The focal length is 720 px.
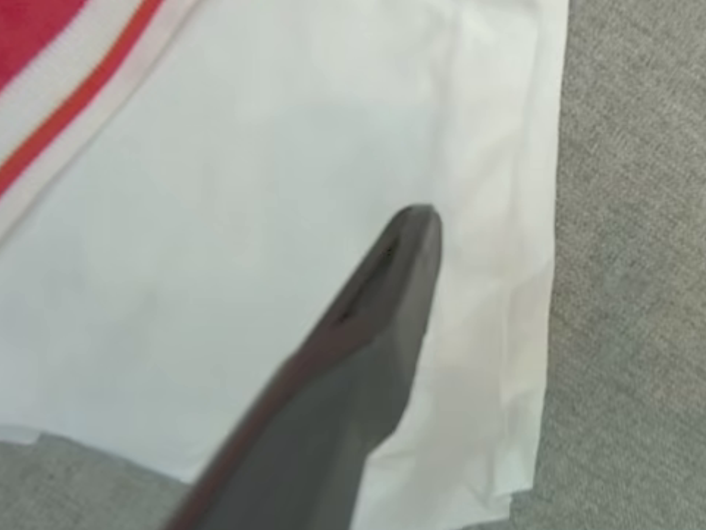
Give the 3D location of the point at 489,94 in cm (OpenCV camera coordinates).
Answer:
(2.6, -3.3, 14.0)

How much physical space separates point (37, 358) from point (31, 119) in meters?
0.05

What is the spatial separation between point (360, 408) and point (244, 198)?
0.260 ft

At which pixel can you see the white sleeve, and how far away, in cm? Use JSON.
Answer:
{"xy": [235, 222], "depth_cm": 15.5}

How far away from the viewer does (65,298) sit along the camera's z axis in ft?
0.53

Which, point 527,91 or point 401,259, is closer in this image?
point 401,259

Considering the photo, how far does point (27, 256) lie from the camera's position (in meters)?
0.16

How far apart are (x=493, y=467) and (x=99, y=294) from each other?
0.09 metres

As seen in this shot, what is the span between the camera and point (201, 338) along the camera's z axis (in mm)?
159

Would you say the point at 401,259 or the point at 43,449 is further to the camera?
the point at 43,449

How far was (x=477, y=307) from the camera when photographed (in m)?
0.15

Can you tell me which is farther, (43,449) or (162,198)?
(43,449)

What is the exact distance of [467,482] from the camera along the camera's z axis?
0.16 meters

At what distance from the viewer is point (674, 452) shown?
15.6 cm

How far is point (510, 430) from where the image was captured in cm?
15.7

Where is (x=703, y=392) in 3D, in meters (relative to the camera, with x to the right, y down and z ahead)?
(0.077, 0.030, 0.153)

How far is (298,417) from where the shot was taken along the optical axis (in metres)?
0.08

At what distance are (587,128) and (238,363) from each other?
86 mm
